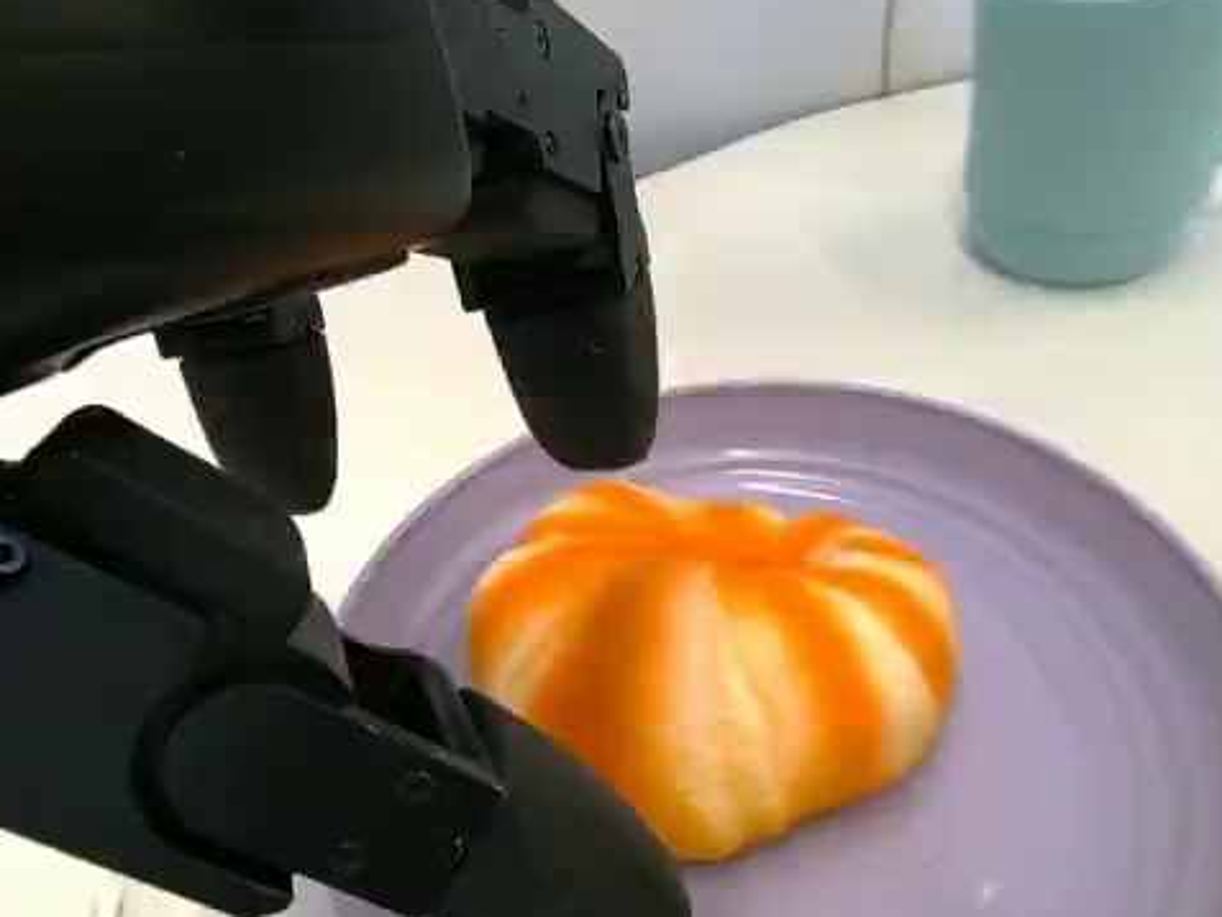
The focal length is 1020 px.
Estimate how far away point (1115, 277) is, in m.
0.333
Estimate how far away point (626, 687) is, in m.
0.196
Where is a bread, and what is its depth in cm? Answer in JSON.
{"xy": [728, 662], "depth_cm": 19.5}
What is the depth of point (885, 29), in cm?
44.7
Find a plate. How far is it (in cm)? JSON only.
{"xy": [1087, 892], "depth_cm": 19.2}
